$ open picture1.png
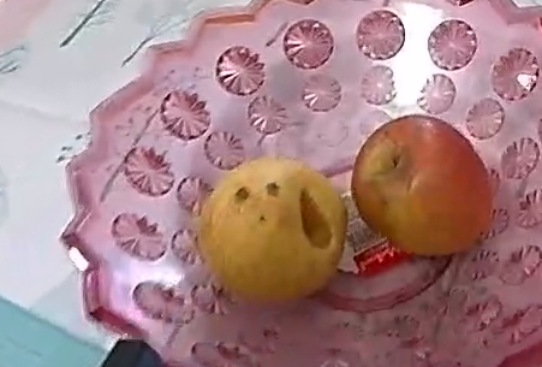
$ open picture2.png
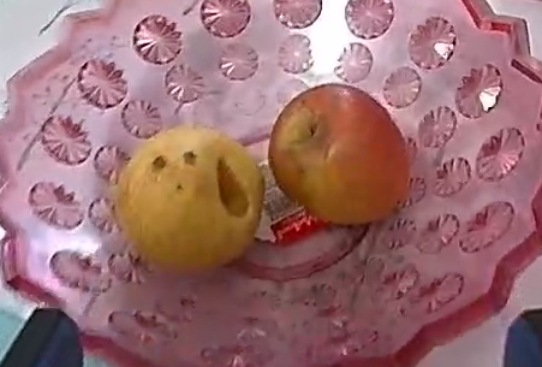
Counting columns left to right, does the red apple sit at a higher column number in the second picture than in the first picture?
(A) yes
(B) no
B

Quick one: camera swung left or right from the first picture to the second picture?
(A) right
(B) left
A

